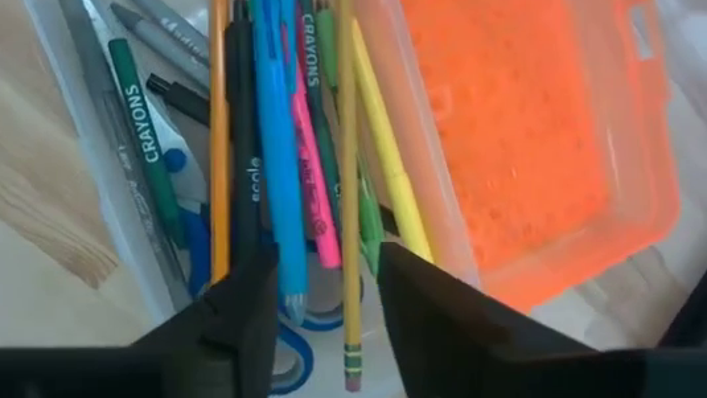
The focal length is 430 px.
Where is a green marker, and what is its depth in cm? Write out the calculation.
Pixel: (148, 146)
Endpoints: (115, 38), (179, 247)
Apparent size = sqrt((179 - 115)^2 + (247 - 38)^2) = 219 px
Actual size ≈ 8.8 cm
Distance from the camera = focal length * actual size / apparent size = 430 * 8.8 / 219 = 17.3 cm
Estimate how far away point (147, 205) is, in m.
0.171
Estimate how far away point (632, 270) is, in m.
0.269
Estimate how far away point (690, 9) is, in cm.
26.7
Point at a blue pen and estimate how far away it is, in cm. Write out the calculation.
Pixel: (280, 151)
Endpoints: (262, 147), (296, 144)
Apparent size = sqrt((296 - 262)^2 + (147 - 144)^2) = 34 px
Actual size ≈ 1.4 cm
Distance from the camera = focal length * actual size / apparent size = 430 * 1.4 / 34 = 17.7 cm
